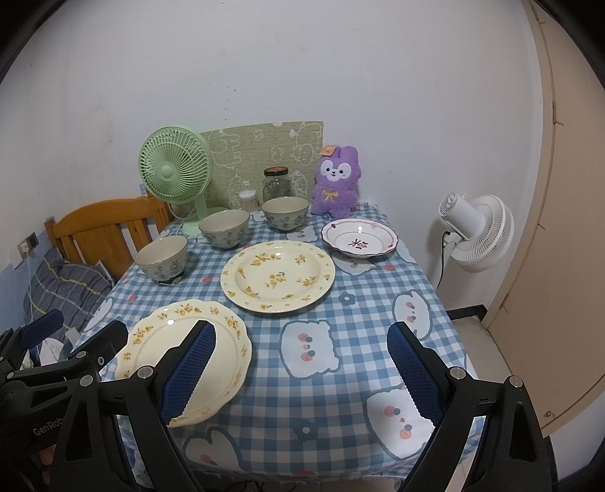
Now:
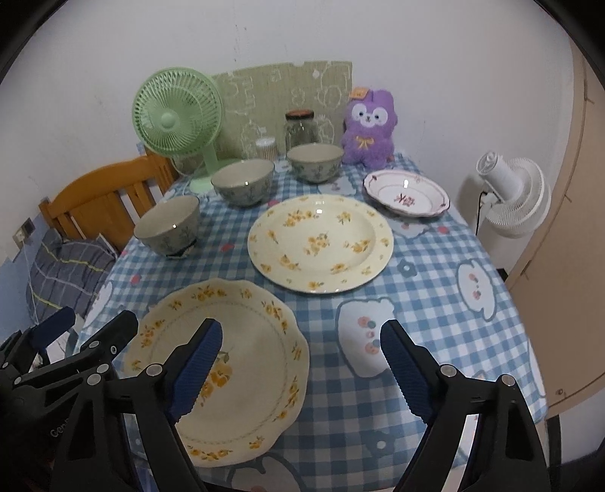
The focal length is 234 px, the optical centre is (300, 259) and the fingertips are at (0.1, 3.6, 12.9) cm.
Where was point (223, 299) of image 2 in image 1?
[198, 315]
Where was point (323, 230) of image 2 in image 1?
[282, 269]
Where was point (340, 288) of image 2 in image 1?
[284, 309]
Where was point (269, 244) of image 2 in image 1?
[238, 278]
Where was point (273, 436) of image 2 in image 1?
[217, 407]
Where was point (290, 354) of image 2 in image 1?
[240, 352]
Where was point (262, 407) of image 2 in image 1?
[215, 390]
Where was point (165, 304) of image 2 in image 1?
[154, 315]
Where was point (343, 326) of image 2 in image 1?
[286, 339]
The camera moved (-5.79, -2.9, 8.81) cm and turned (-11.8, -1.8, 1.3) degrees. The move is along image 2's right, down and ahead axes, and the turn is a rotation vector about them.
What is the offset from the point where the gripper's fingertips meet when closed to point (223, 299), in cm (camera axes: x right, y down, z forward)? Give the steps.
In image 1: (198, 315)
Lens distortion: too large to triangulate
Estimated depth ≈ 27.3 cm
Right of the camera ≈ -9.5 cm
Down from the camera ≈ 4.9 cm
From the fingertips = (right, down, depth) - fingertips = (-9.5, 4.9, 27.3) - (0.1, 3.6, 12.9) = (-9.6, 1.3, 14.4) cm
Would the fingertips close on that exact spot? no
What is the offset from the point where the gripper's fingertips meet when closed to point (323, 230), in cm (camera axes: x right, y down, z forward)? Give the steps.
In image 1: (282, 269)
Lens distortion: small
Corrected for the turn = (282, 269) rotated by (11.8, 1.8, -1.3) degrees = (289, 221)
Shift in x = 289 - 323 = -34 px
Pixels from centre = 289 - 300 = -11 px
Depth = (focal length · move right - pixels from centre · move ahead) / shift = (234 · (-5.79) - (-11) · 8.81) / (-34) = (-1354.86 - (-96.91)) / (-34) = -1257.95 / (-34) = 37.0 cm
Right of the camera = (x - centre x) · depth / focal length = (323 - 300) · 37.0 / 234 = 3.6 cm
Down from the camera = (y - centre y) · depth / focal length = (230 - 259) · 37.0 / 234 = -4.6 cm
From the fingertips = (right, down, depth) - fingertips = (3.6, -4.6, 37.0) - (0.1, 3.6, 12.9) = (3.5, -8.2, 24.1) cm
Would the fingertips close on that exact spot? no
